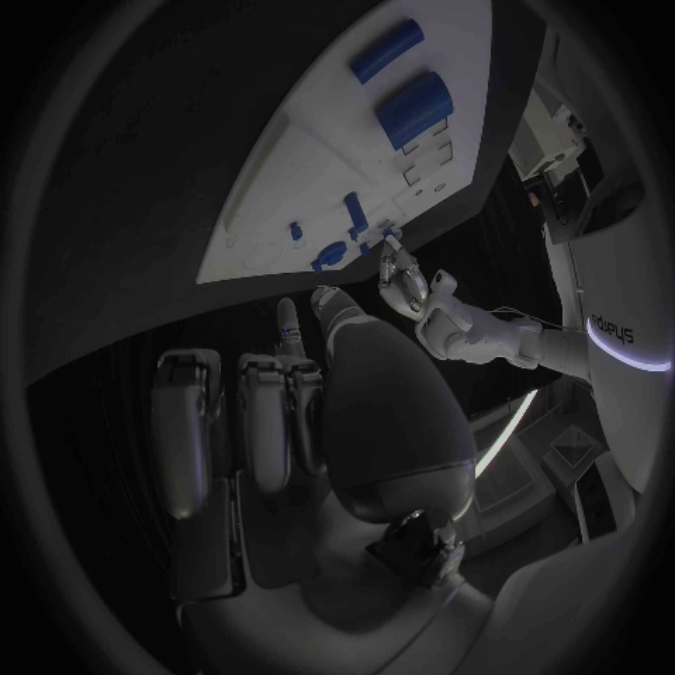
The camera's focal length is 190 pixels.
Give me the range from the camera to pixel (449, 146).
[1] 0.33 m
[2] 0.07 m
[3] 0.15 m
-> [3]
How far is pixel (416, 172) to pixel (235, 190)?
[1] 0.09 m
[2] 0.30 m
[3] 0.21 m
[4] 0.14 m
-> [3]
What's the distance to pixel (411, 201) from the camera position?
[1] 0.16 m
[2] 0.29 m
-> [2]
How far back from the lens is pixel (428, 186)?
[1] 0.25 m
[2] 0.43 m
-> [1]
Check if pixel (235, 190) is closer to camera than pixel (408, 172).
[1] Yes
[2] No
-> [1]
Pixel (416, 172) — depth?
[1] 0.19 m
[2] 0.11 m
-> [1]
